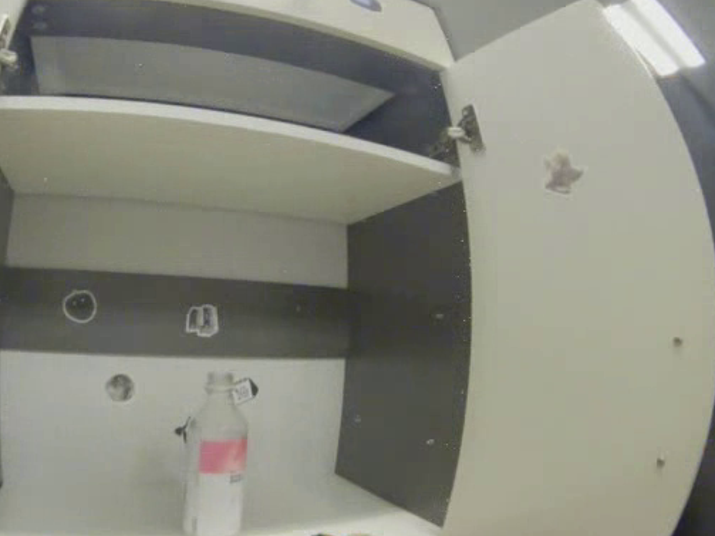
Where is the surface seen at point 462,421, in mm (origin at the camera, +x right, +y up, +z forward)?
(128, -180, 471)

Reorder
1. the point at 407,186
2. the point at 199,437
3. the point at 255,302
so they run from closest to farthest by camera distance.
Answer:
the point at 199,437
the point at 407,186
the point at 255,302

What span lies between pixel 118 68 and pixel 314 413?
63.1 centimetres

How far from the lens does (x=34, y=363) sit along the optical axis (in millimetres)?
459

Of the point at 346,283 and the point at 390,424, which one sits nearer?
the point at 390,424

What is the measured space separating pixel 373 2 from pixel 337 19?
91mm

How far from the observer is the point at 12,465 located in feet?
1.358

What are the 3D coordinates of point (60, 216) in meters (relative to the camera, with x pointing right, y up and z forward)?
(-0.389, 0.091, 0.513)

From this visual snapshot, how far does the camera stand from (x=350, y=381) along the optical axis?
69.0 centimetres

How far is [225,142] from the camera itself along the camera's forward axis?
42.3 centimetres

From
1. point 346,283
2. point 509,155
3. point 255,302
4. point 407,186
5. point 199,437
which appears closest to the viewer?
point 199,437

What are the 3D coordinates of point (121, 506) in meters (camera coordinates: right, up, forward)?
(-0.265, -0.335, 0.426)

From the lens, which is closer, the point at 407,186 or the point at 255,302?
the point at 407,186

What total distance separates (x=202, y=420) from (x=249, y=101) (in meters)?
0.509

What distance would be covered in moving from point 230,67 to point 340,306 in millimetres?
428

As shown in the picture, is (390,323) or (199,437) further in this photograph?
(390,323)

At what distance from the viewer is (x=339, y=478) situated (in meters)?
0.662

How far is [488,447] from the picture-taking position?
1.393ft

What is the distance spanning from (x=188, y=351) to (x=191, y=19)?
1.588 feet

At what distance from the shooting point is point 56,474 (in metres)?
0.446

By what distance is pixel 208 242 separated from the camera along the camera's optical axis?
0.620 meters

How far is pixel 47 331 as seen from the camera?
47.6 cm

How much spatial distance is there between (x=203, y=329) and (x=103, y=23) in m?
0.471
